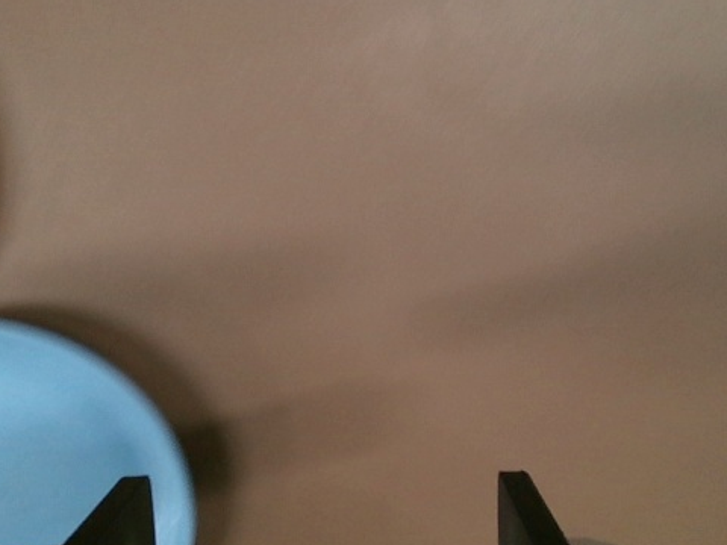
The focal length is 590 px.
Looking through the camera, the round blue plate seen at column 2, row 448 is about 29 cm away.
Looking through the camera, point column 597, row 330 is about 30 cm away.
Looking through the camera, point column 273, row 414 is about 30 cm away.
Looking through the camera, point column 544, row 535 is about 12 cm away.
Looking through the camera, point column 28, row 17 is about 26 cm away.
Looking through the camera, point column 685, row 62 is about 27 cm away.
